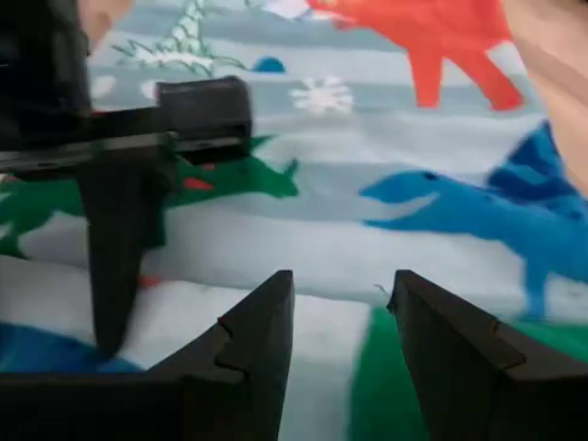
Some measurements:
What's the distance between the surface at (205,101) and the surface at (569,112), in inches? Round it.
10 in
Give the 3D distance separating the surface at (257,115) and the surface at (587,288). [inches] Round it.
8 in
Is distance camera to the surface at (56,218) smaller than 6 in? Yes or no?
no
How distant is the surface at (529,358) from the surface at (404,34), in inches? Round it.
13 in
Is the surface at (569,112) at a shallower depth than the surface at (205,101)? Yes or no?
no
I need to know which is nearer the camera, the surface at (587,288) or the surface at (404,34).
the surface at (587,288)
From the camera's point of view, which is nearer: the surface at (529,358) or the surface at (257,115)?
the surface at (529,358)
